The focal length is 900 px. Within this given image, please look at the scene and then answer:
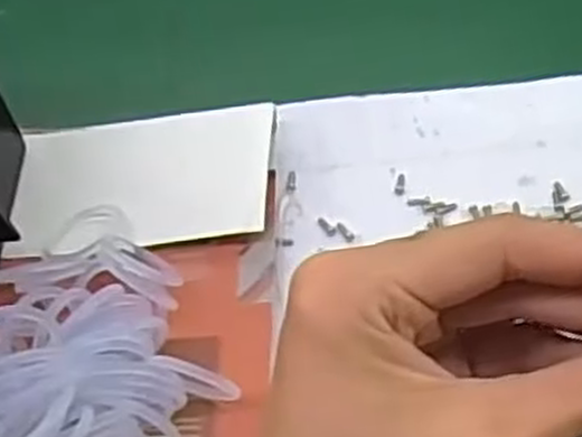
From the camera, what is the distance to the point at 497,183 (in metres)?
0.360

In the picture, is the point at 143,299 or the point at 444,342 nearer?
the point at 444,342

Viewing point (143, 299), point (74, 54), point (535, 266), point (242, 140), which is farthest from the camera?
point (74, 54)

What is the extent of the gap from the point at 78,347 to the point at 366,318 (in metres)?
0.128

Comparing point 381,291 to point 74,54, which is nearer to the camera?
point 381,291

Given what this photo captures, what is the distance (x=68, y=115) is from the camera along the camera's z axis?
2.202ft

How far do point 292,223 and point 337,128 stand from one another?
4.8cm

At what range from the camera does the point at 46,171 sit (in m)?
0.385

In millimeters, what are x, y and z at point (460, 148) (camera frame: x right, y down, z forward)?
(72, -29, 372)

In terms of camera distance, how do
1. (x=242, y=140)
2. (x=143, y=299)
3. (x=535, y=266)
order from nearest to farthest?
(x=535, y=266) → (x=143, y=299) → (x=242, y=140)

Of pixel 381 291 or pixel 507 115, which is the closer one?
pixel 381 291

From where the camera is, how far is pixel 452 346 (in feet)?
0.779

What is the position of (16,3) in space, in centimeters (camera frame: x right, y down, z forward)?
(-18.6, -14.7, 64.3)

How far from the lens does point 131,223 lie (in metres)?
0.358

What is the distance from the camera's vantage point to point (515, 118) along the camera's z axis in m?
0.376

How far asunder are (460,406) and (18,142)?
0.841 ft

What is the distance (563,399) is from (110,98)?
1.738 ft

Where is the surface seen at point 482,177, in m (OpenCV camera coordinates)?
(0.079, -0.017, 0.363)

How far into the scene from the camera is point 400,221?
0.356m

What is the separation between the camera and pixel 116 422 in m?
0.291

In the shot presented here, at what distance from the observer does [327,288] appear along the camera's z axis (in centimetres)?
20.5

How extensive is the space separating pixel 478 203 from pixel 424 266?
0.159 m

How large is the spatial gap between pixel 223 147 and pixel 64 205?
0.066m
